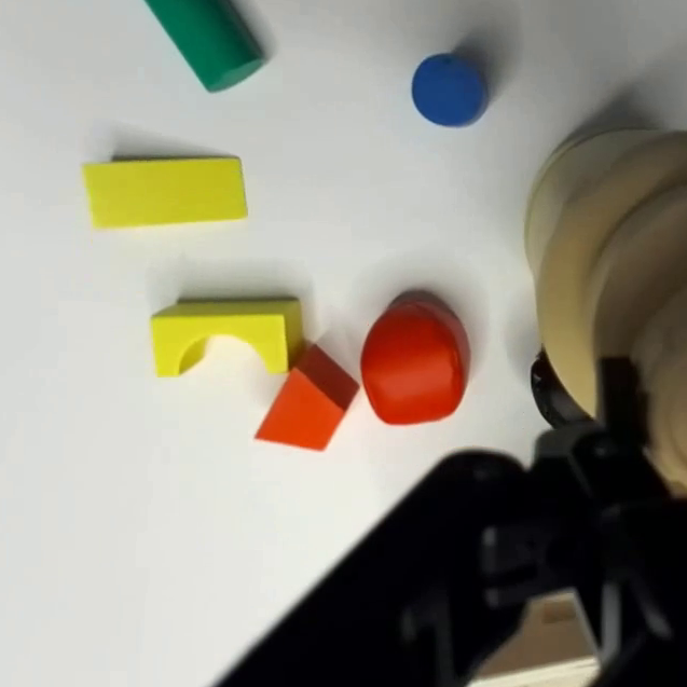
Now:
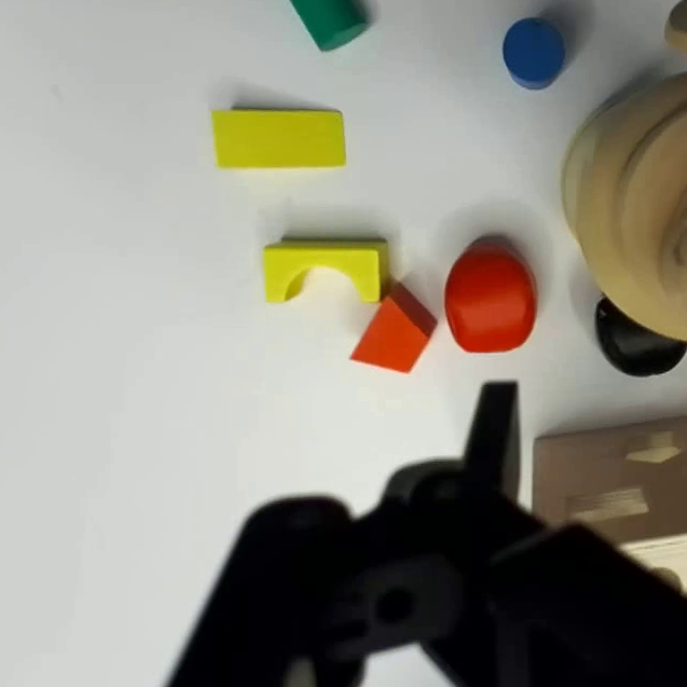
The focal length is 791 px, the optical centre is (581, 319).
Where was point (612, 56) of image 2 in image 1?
[544, 87]
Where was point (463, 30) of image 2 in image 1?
[373, 62]
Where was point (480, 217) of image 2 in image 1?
[403, 268]
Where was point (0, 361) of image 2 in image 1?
out of view
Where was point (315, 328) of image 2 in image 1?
[217, 400]
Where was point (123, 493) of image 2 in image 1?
[11, 587]
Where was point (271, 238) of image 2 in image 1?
[164, 300]
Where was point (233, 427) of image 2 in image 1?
[133, 510]
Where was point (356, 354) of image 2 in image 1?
[261, 432]
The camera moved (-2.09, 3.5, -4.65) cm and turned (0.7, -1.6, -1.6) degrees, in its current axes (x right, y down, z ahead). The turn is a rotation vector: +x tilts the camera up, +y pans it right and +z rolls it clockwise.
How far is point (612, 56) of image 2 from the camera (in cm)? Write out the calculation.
Same point in image 1: (544, 87)
Lens distortion: small
With the camera's turn undone = (544, 87) rotated by (-0.7, 1.6, 1.6) degrees = (573, 97)
Disparity in y = 97 - 56 = 41 px
Pixels from centre = 97 - 319 = -222 px
Depth = (focal length * move down - pixels from centre * move ahead) / disparity = (791 * 3.5 - (-222) * (-4.65)) / 41 = (2768.5 - 1032.3) / 41 = 1736.2 / 41 = 42.3 cm
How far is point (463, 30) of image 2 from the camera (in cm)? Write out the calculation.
Same point in image 1: (373, 62)
Lens distortion: small
With the camera's turn undone = (373, 62) rotated by (-0.7, 1.6, 1.6) degrees = (404, 69)
Disparity in x = 404 - 463 = -59 px
Pixels from centre = 404 - 581 = -177 px
Depth = (focal length * move right - pixels from centre * move ahead) / disparity = (791 * (-2.09) - (-177) * (-4.65)) / (-59) = (-1653.19 - 823.05) / (-59) = -2476.24 / (-59) = 42.0 cm
